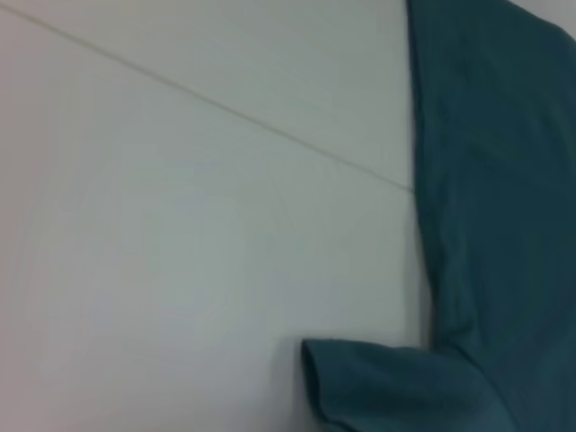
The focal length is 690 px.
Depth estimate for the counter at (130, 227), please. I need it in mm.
About 290 mm from the camera.
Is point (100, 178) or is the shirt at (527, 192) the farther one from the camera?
My answer is the shirt at (527, 192).
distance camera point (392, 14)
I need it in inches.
Maybe 20.8 in.
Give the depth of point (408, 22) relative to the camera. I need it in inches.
About 21.0 in from the camera.
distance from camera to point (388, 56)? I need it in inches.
It's roughly 19.2 in from the lens.
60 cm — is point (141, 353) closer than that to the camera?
Yes
